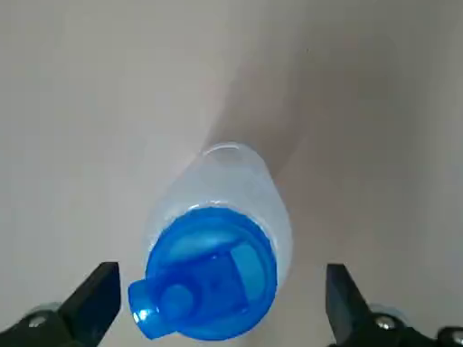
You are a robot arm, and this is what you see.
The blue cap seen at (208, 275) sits 1 cm from the gripper's fingertips.
